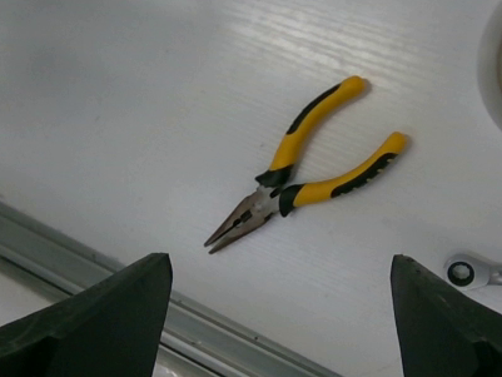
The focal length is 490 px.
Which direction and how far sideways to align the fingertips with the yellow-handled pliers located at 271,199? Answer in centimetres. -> About 1.3 centimetres to the left.
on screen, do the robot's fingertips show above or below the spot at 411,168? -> In the frame, the robot's fingertips are below the spot at 411,168.
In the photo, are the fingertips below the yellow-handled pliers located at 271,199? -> Yes.
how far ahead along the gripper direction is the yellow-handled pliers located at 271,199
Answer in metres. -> 0.136 metres ahead.
